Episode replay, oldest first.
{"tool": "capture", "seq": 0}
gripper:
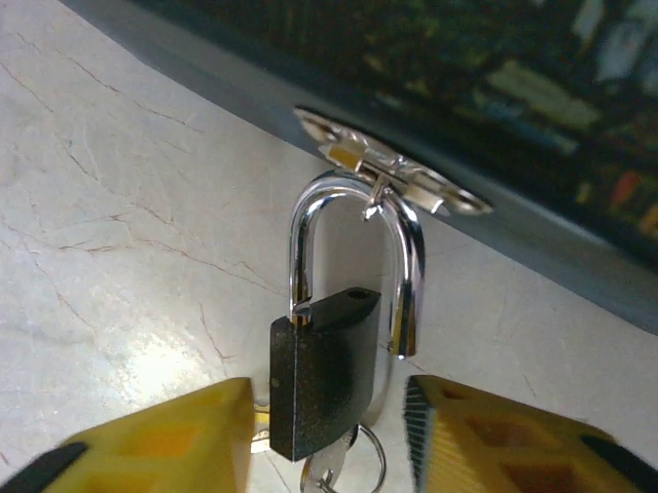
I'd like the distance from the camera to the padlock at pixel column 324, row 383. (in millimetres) 89 millimetres
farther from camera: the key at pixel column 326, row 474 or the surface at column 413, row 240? the key at pixel column 326, row 474
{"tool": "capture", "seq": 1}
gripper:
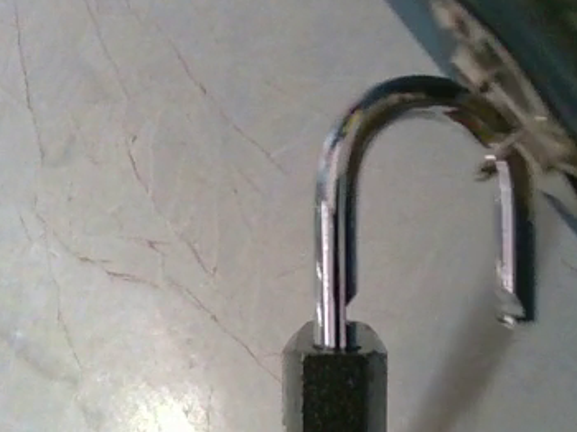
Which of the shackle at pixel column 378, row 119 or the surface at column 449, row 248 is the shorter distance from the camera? the shackle at pixel column 378, row 119
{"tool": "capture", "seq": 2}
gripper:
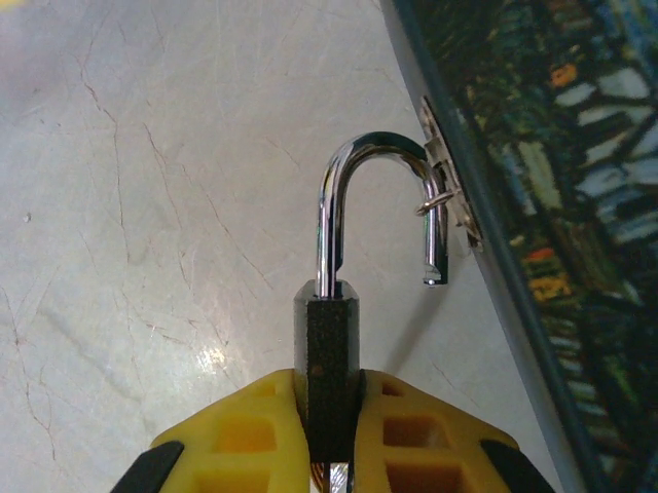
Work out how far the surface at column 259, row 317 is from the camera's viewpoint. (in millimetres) 137 millimetres
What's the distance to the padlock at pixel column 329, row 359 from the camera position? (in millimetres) 71 millimetres
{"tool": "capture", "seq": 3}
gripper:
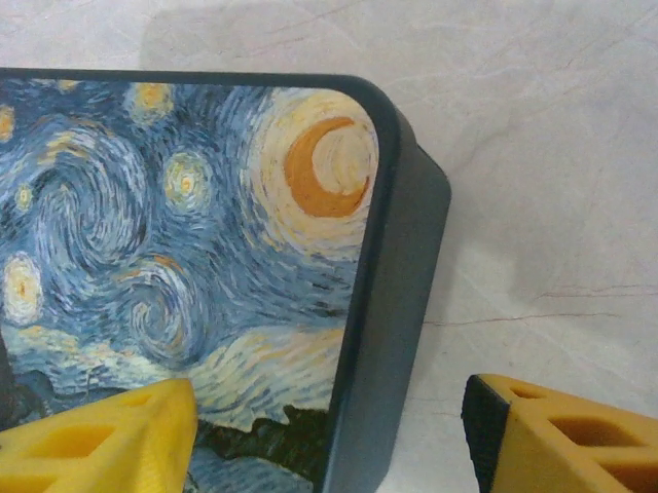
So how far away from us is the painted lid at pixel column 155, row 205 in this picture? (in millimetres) 101 millimetres
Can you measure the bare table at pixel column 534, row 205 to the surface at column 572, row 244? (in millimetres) 16 millimetres
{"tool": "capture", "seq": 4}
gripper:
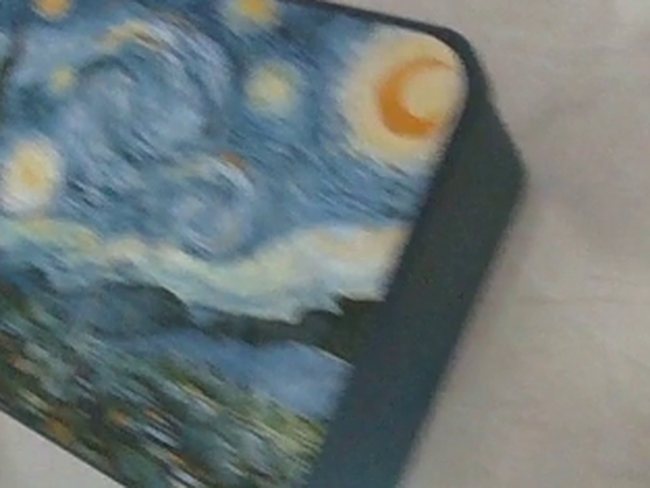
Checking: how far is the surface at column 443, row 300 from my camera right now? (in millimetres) 216 millimetres
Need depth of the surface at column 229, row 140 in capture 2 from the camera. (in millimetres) 149 millimetres
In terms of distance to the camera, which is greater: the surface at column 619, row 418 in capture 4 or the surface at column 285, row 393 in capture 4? the surface at column 619, row 418 in capture 4
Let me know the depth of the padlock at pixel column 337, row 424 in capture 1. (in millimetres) 70 millimetres
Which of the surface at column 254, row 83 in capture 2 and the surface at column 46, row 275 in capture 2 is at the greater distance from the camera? the surface at column 46, row 275 in capture 2
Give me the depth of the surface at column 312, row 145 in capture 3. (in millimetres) 83 millimetres
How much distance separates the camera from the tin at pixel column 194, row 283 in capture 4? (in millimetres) 201 millimetres
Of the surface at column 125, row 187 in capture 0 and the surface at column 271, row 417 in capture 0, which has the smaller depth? the surface at column 271, row 417 in capture 0
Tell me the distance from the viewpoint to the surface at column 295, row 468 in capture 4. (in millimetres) 178 millimetres
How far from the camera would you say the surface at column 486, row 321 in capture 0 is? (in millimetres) 104 millimetres
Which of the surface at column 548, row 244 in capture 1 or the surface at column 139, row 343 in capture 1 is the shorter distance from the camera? the surface at column 548, row 244 in capture 1
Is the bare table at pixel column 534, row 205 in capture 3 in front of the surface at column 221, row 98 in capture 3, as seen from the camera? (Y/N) N
